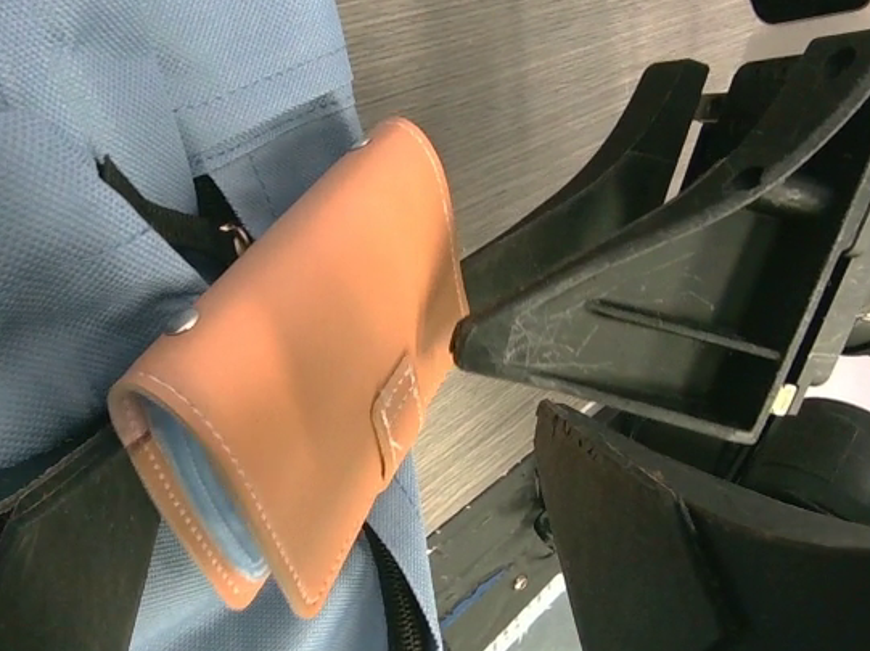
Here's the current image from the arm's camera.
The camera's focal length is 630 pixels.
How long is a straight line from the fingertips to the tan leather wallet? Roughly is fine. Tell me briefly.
roughly 0.03 m
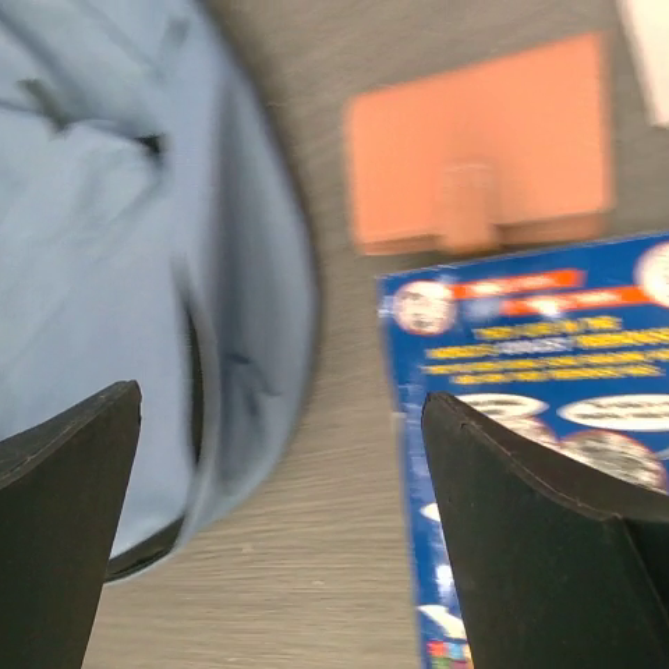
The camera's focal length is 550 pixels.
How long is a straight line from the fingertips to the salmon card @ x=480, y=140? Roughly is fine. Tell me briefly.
roughly 0.15 m
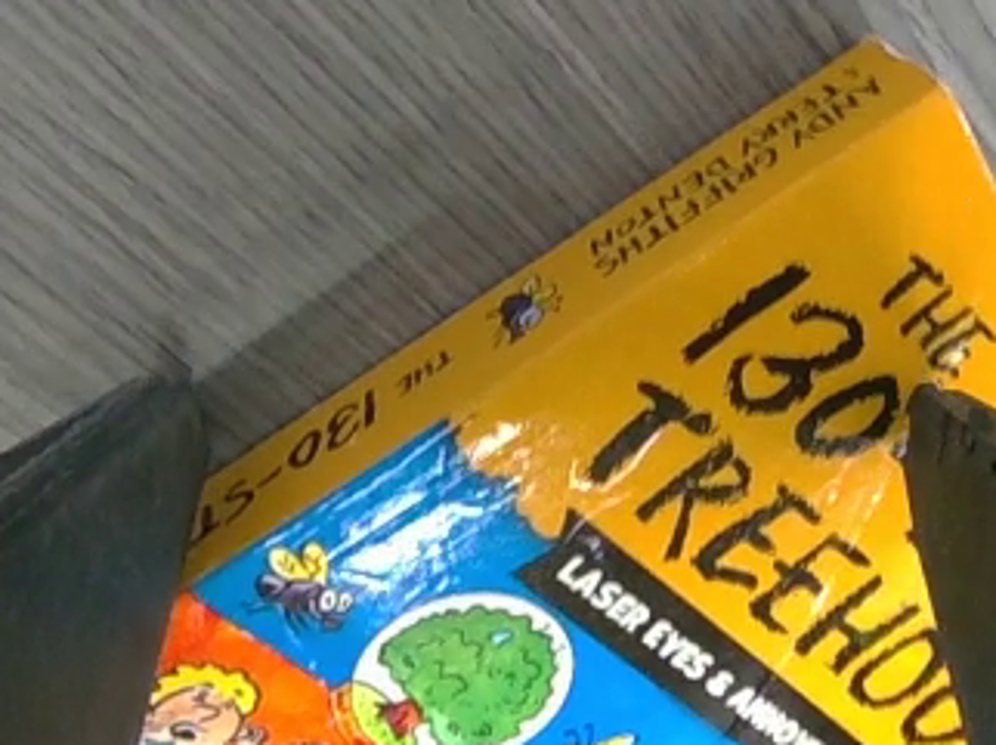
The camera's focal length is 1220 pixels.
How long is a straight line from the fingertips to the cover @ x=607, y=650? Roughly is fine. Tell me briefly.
roughly 0.03 m
